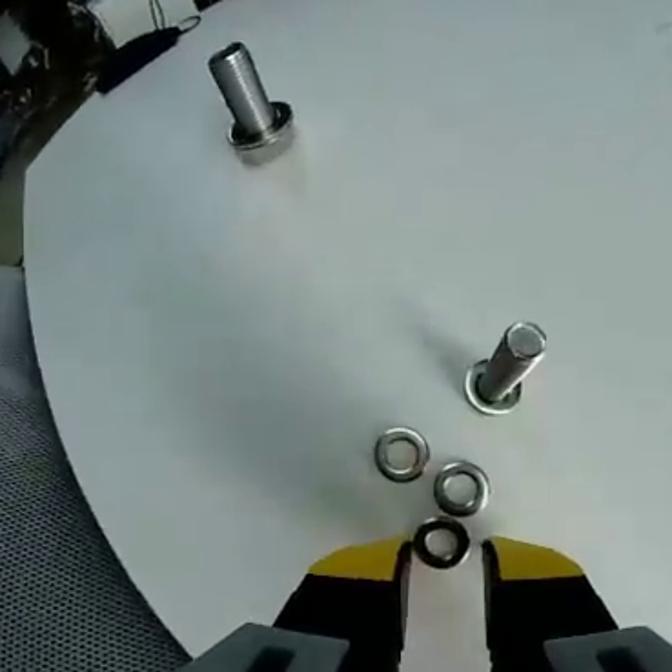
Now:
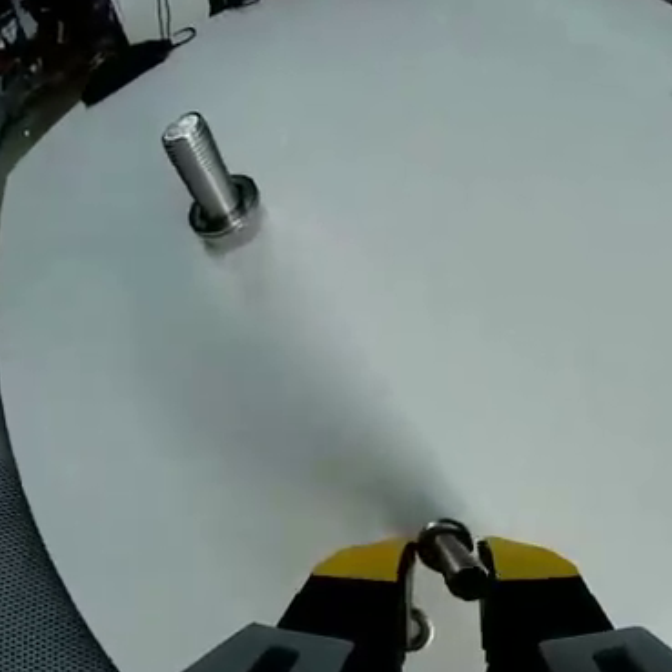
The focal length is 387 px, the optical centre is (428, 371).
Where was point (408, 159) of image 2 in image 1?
[425, 87]
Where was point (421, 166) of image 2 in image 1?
[437, 92]
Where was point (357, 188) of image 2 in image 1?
[381, 110]
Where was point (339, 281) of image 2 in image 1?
[370, 178]
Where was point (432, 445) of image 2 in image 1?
[467, 305]
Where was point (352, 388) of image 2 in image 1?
[387, 260]
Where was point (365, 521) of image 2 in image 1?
[403, 382]
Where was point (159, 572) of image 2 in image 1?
[184, 469]
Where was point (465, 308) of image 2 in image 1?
[488, 192]
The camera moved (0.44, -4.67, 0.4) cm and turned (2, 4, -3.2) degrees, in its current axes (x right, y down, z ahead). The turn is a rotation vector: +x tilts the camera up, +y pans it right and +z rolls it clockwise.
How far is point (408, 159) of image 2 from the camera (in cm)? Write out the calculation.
In image 1: (425, 87)
Lens distortion: too large to triangulate
Depth ≈ 17.8 cm
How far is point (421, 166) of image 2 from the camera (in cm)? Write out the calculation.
In image 1: (437, 92)
Lens distortion: too large to triangulate
Depth ≈ 17.7 cm
